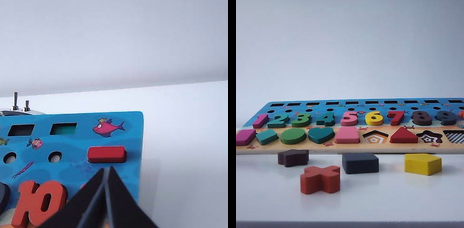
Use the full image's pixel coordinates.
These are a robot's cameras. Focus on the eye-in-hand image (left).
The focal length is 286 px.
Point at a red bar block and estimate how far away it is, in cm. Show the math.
Position in the image: (106, 155)
Opposite edges: (87, 154), (125, 154)
Span in pixels = 125 - 87 = 38 px
Real span ≈ 3.3 cm
Distance = focal length · real span / span in pixels = 286 · 3.3 / 38 = 24.8 cm
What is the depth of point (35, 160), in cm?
26.1
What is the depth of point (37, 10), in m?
0.512
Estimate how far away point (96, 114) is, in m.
0.284
